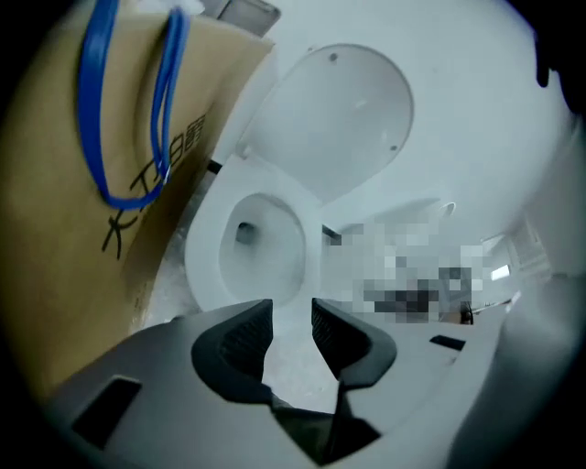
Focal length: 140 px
Compare the depth of the spot at (294, 227) and the spot at (267, 125). Which is farther? Return JSON.
Answer:
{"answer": "spot at (294, 227)"}
How far into the scene is the spot at (303, 217), counting from the camera? Give it in inches. Return JSON.
Answer:
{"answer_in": 17.1}
From this vantage point, how far off is the spot at (371, 160)? Give it in inches. Return JSON.
Answer:
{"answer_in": 13.7}
distance the spot at (294, 227) and the spot at (371, 160)
Give it in inches. Return JSON.
Answer:
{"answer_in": 12.8}
Tell me the distance from the viewpoint to the spot at (367, 128). Give it in inches. Return JSON.
Answer:
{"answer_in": 10.8}
What depth does the camera see the spot at (401, 243) at? Give it in inches. Return JSON.
Answer:
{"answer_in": 30.2}
